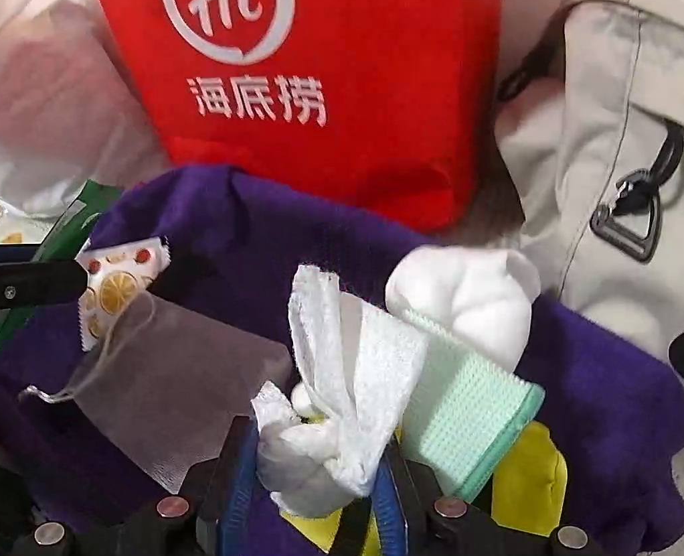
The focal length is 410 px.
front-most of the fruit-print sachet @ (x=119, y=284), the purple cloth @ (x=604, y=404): the purple cloth
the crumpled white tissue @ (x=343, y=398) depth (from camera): 0.114 metres
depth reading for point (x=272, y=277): 0.240 metres
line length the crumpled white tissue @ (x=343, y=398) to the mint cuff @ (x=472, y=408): 0.037 metres
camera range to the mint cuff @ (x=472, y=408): 0.098 metres
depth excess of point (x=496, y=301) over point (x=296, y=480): 0.023 metres
